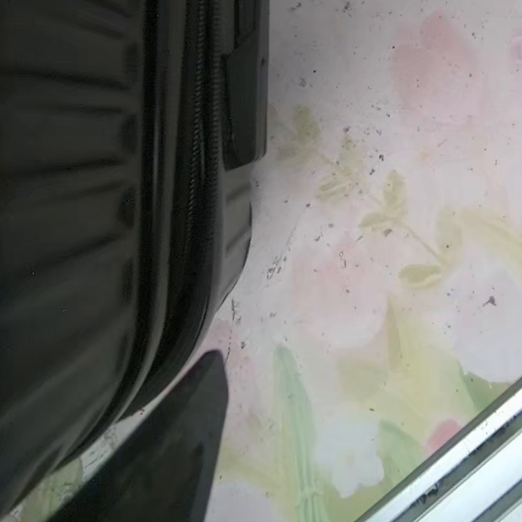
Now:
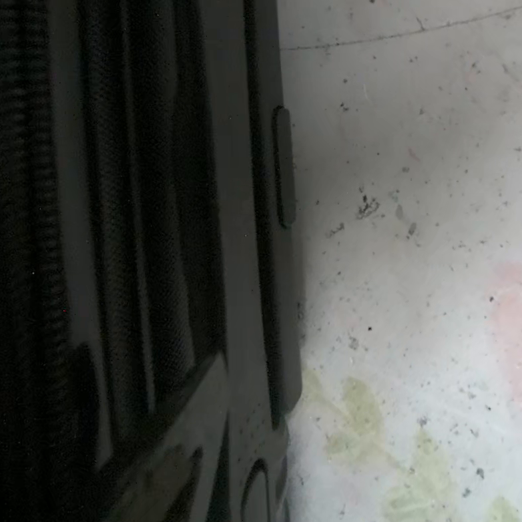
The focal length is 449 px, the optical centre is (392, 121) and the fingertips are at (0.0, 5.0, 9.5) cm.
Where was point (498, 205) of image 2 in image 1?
out of view
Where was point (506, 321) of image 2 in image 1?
[401, 60]
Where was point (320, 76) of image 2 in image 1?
out of view
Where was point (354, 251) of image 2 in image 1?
[307, 21]
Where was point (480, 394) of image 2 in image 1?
[383, 107]
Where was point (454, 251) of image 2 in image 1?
[373, 19]
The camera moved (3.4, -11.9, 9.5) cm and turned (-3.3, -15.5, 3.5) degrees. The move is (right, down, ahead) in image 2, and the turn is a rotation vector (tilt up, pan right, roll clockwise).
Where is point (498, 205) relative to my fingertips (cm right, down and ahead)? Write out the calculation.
Match in image 1: out of view, so can't triangulate
Depth by eye ≈ 15.9 cm
Right of the camera ≈ 3.8 cm
Down from the camera ≈ 2.8 cm
From the fingertips = (right, down, depth) − fingertips = (3.8, 2.8, 15.9) − (0.0, 5.0, 9.5) = (3.8, -2.2, 6.4) cm
Would closing now pinch that exact spot? no
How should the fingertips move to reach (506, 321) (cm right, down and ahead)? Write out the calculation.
Match in image 1: (401, 60)
Lens distortion: small
With the camera's turn undone = (401, 60) rotated by (3.3, 15.5, -3.5) degrees = (522, 26)
Shift in y = 26 − 321 = -295 px
Pixels from centre = 26 − 121 = -95 px
Depth = (focal length × move down − pixels from centre × move ahead) / shift = (449 × (-11.9) − (-95) × 9.5) / (-295) = (-5343.1 − (-902.5)) / (-295) = -4440.6 / (-295) = 15.1 cm
Right of the camera ≈ 3.8 cm
Down from the camera ≈ 6.3 cm
From the fingertips = (right, down, depth) − fingertips = (3.8, 6.3, 15.1) − (0.0, 5.0, 9.5) = (3.8, 1.3, 5.6) cm
Would closing now pinch that exact spot? no
